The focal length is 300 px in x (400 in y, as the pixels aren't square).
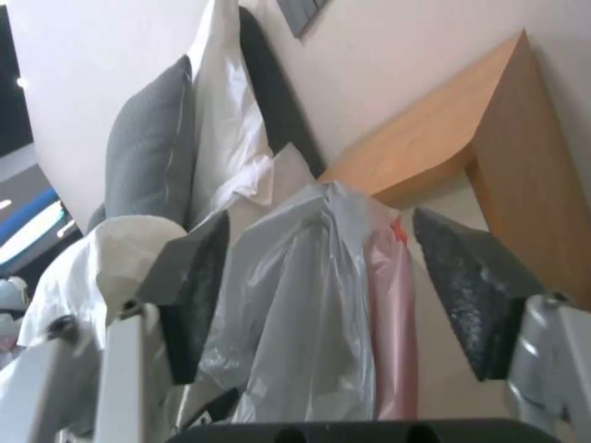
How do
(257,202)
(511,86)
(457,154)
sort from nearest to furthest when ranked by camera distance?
(457,154) < (511,86) < (257,202)

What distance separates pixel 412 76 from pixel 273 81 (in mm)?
354

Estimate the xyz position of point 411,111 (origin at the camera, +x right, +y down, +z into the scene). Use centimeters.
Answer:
(22.2, -15.6, 57.1)

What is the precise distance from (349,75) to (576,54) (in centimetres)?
39.0

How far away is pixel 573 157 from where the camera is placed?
0.506 meters

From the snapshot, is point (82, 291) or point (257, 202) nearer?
point (82, 291)

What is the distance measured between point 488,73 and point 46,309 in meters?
0.597

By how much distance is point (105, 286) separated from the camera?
0.985ft

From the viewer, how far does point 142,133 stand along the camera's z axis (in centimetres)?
64.0

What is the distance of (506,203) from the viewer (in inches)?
12.08

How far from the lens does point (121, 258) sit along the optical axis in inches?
12.56

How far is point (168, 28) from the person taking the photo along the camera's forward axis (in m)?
0.956

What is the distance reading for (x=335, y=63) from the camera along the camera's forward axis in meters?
0.696

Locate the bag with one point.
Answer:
[308,307]

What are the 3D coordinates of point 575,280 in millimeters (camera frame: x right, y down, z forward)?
(388, 64, 409)

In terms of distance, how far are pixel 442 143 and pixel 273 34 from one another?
0.577 metres

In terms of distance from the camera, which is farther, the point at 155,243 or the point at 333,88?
the point at 333,88

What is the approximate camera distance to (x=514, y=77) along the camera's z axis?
0.400m
